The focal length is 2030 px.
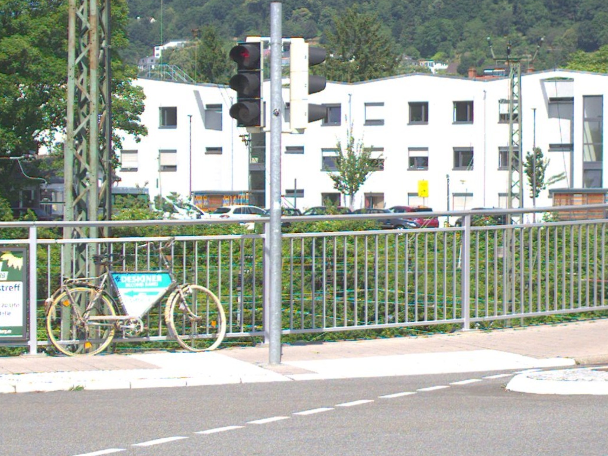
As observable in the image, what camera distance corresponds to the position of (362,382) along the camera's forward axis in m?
17.9

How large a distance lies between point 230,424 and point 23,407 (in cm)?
239

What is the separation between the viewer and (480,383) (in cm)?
1732

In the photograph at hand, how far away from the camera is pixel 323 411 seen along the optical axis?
591 inches

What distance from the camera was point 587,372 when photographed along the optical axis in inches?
677

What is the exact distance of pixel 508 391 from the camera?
16.5 metres

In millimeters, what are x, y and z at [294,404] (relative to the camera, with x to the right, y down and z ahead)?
(-69, 1354, 15617)

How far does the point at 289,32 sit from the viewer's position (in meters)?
19.0

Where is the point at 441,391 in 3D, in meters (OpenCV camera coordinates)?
(1.13, 1.33, 16.57)

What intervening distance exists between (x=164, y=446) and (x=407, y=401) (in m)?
3.27

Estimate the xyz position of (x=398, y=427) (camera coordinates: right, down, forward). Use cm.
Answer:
(64, 135, 1377)

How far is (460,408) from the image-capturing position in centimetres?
1517

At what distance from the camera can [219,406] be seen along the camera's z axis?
51.2 ft

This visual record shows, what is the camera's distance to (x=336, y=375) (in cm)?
1851

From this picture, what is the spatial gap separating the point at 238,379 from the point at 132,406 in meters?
2.39
